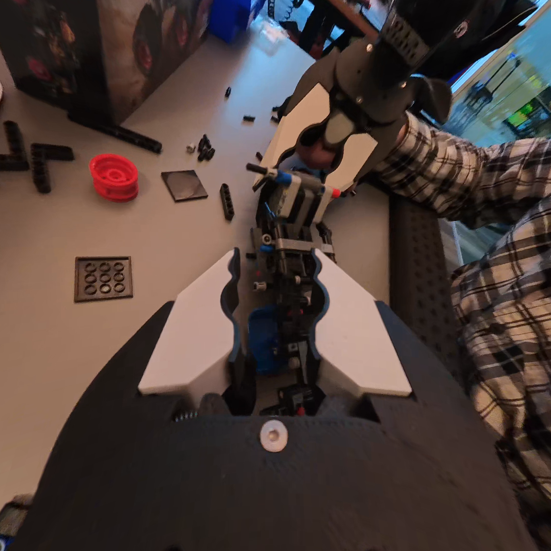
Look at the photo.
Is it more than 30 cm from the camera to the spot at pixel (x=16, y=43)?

No

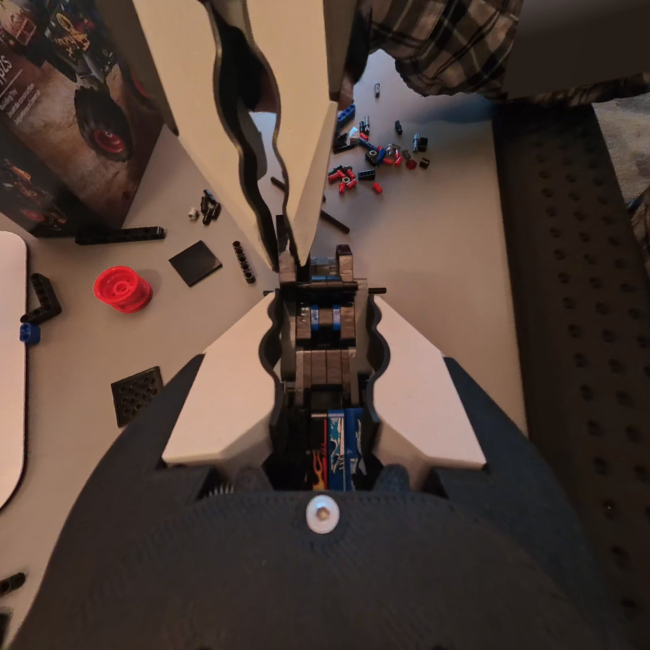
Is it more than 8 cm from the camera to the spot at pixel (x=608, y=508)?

Yes

